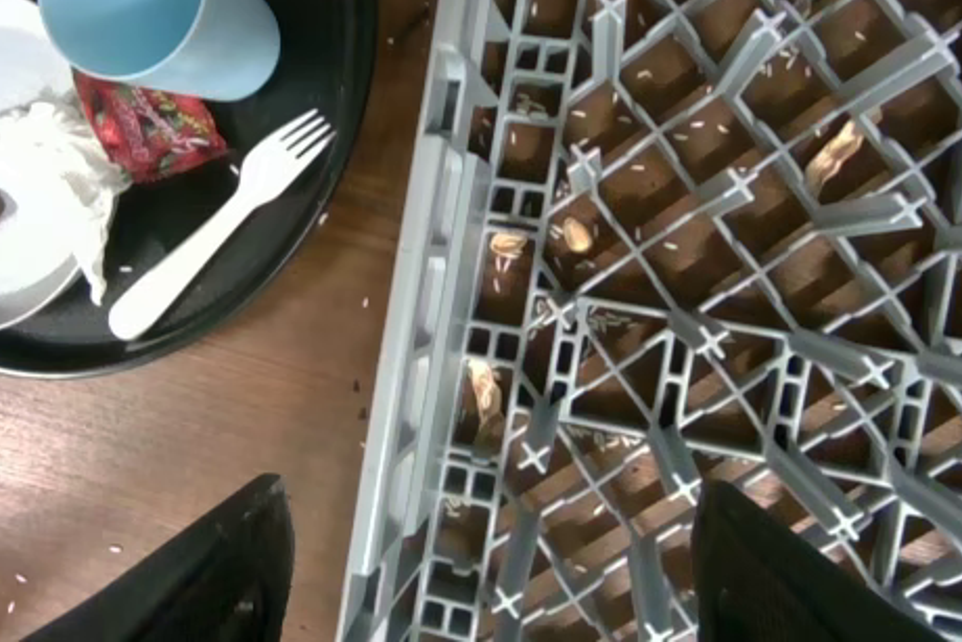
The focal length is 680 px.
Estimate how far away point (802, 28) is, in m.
0.29
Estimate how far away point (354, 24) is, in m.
0.34
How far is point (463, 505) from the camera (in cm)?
32.7
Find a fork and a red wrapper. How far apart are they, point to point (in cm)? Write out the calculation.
Fork: at (289, 149), depth ≈ 34.2 cm
Red wrapper: at (155, 128), depth ≈ 34.0 cm
Difference in the image plane ≈ 6.8 cm
Depth difference = 34.2 − 34.0 = 0.2 cm
Straight-line distance = √(difference in the image plane² + depth difference²) = √(6.8² + 0.2²) = 6.8 cm
